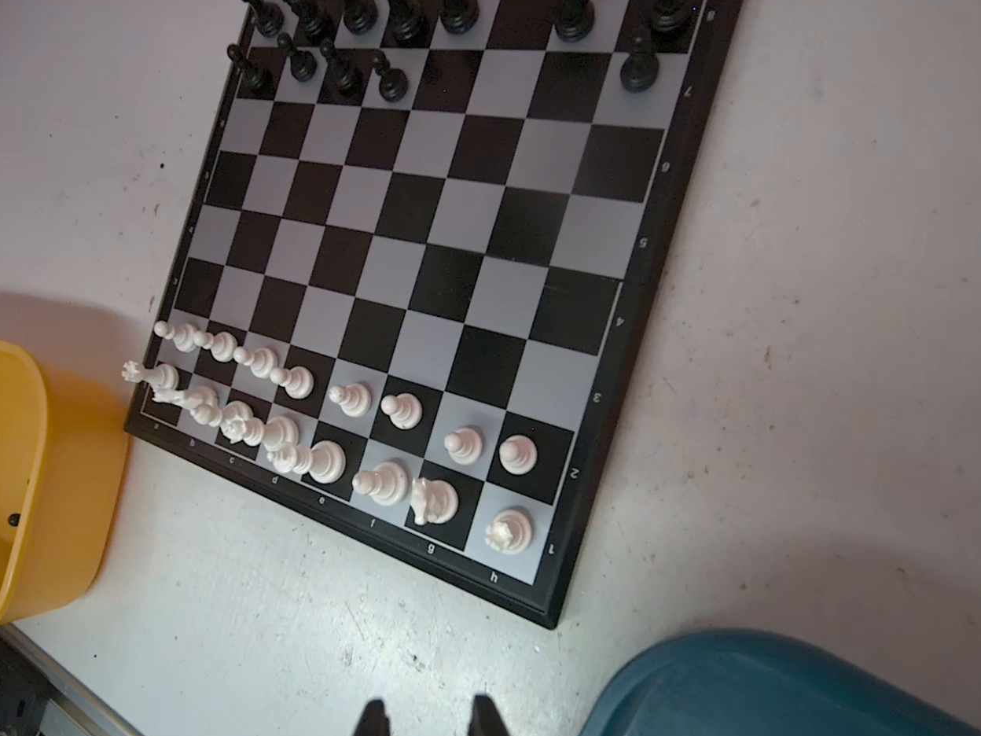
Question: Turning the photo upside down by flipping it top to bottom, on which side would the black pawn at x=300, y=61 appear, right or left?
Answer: Left

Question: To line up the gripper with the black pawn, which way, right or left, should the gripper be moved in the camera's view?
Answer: Left

